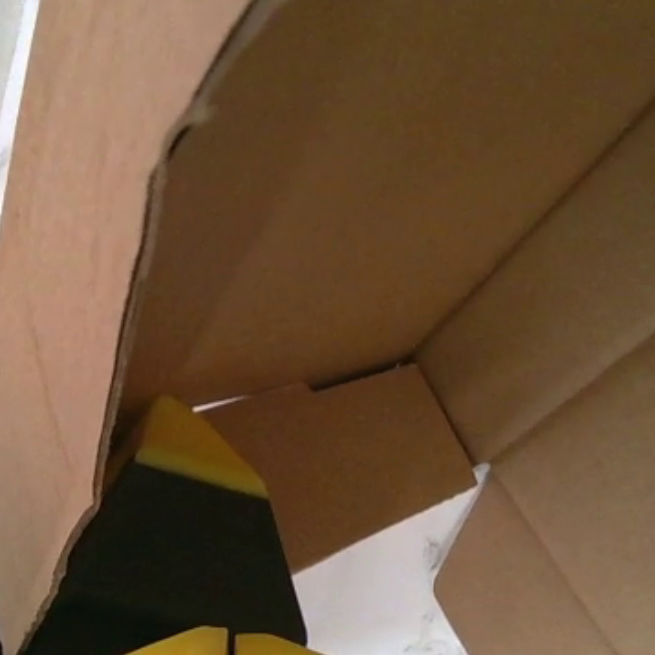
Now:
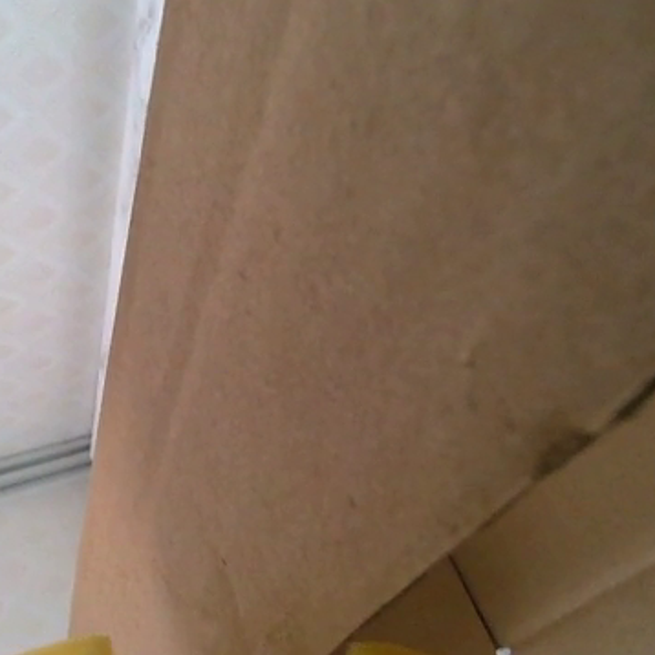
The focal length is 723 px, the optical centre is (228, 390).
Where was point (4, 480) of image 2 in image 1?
out of view
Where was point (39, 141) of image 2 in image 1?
out of view
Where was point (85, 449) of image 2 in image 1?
out of view
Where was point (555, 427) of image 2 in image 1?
on the gripper
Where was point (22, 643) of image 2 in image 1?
out of view
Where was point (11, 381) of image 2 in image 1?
out of view
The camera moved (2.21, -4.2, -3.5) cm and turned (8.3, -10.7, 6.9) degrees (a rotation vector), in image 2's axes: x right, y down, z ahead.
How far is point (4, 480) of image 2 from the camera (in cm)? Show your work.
Same point in image 1: out of view, so can't triangulate
Depth by eye ≈ 83.9 cm
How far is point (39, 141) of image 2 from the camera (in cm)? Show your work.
Same point in image 1: out of view, so can't triangulate
Depth by eye ≈ 51.9 cm
